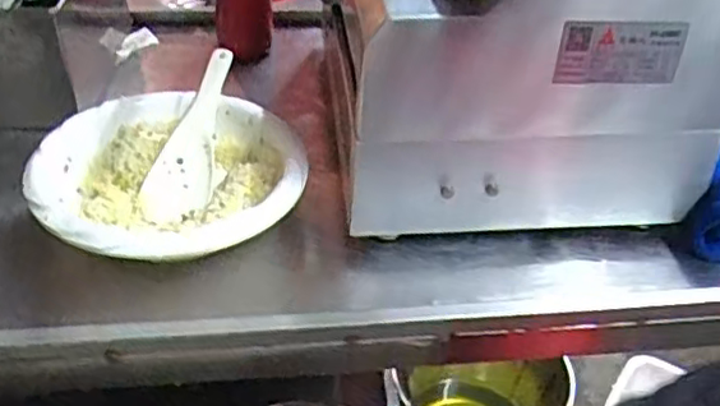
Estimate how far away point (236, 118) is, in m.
0.672
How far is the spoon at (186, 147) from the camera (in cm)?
74.3
